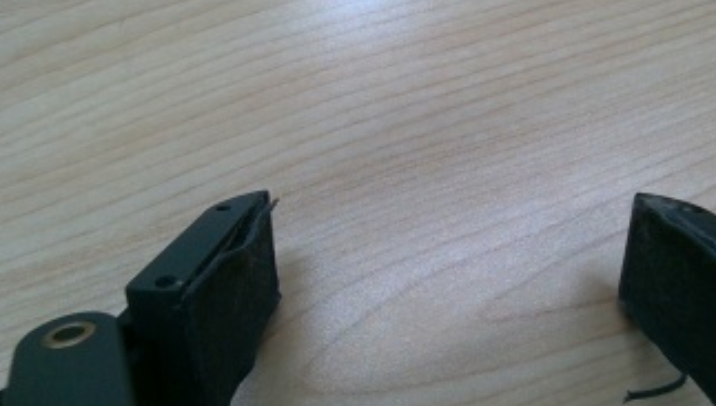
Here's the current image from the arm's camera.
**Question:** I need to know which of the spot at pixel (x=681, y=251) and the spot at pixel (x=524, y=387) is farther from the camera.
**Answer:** spot at pixel (x=524, y=387)

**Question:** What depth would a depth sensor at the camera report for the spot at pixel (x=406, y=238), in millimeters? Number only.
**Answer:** 112

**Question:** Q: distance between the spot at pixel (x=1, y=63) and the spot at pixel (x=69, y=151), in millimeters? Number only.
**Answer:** 43

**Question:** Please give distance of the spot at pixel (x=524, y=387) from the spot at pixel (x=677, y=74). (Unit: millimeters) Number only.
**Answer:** 100

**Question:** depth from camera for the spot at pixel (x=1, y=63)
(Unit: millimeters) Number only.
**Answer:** 150

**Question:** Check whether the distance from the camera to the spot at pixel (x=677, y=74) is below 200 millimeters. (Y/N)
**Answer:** Y

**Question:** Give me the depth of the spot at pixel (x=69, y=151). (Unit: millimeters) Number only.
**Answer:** 132

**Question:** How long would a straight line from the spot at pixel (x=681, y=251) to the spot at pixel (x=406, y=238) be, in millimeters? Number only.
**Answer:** 57

